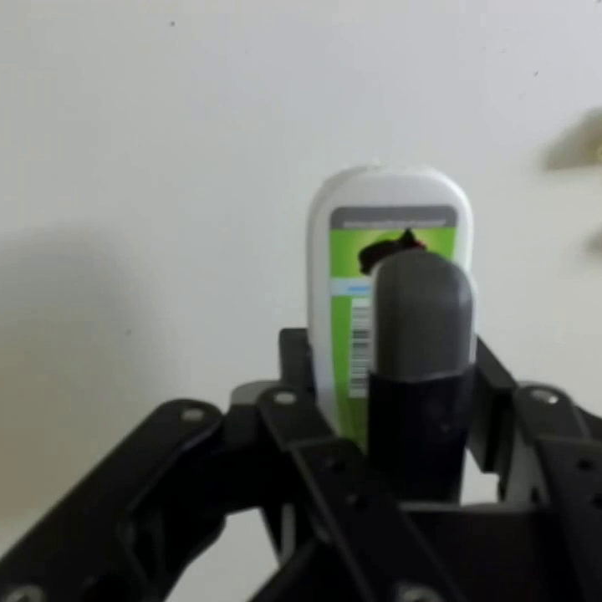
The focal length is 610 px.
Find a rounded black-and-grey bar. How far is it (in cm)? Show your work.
Position in the image: (420, 326)
Edges: (370, 370), (474, 375)
Size in pixels = √((474 - 370)² + (375 - 370)²) = 104 px
Physical size ≈ 2.1 cm
Depth = focal length · physical size / size in pixels = 610 · 2.1 / 104 = 12.3 cm
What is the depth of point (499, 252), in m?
0.217
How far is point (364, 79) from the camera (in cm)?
20.6
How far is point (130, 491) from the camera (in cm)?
9.7
